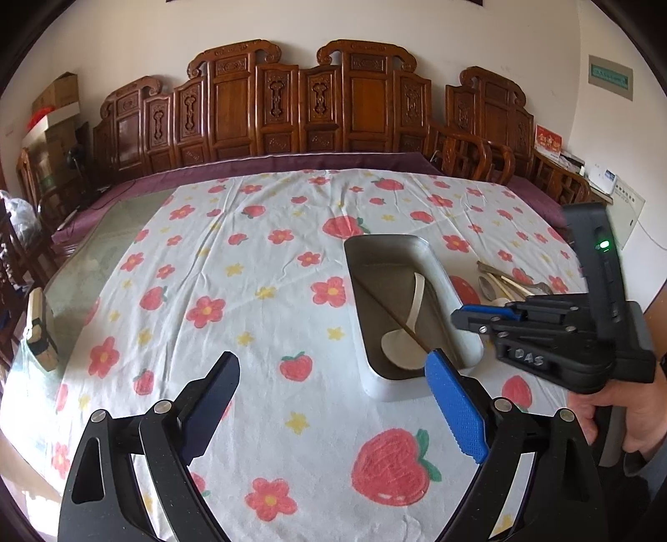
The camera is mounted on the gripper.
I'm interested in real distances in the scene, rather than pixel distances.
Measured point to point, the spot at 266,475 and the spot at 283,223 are 40 centimeters apart.
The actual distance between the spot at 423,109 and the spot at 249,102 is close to 92 centimeters.
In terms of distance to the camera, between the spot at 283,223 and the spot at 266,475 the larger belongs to the spot at 283,223.
